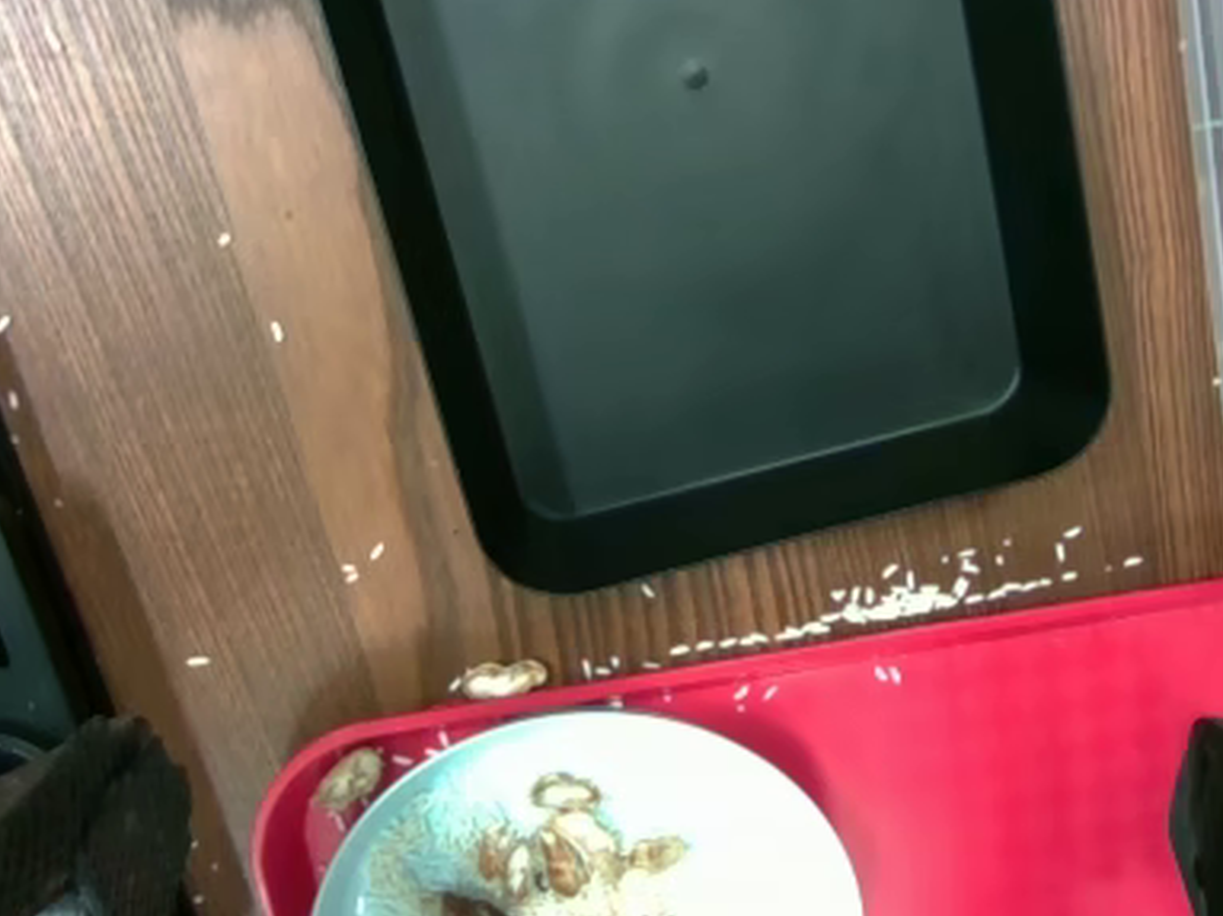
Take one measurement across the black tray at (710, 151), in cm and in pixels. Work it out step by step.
True span ≈ 21.0 cm
Edges: (383, 218), (1068, 111)
Apparent span = √((1068 - 383)² + (218 - 111)²) = 693 px
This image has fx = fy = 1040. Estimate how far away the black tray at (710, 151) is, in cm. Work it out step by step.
Depth = focal length · true span / apparent span = 1040 · 21.0 / 693 = 31.5 cm
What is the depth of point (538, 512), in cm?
33.4
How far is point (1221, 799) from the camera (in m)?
0.087
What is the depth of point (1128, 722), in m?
0.366
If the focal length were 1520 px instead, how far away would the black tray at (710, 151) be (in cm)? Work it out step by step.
Depth = focal length · true span / apparent span = 1520 · 21.0 / 693 = 46.1 cm
